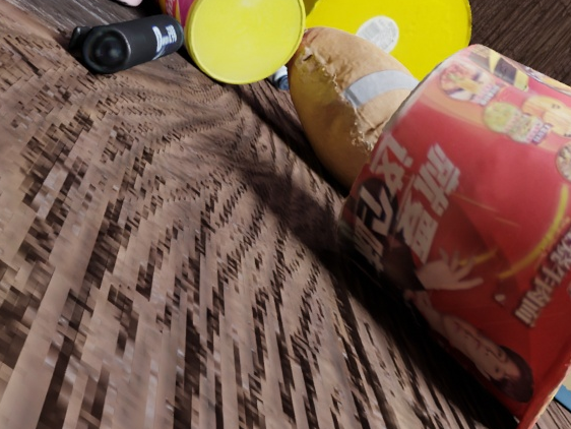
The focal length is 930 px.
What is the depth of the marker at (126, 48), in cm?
38.8
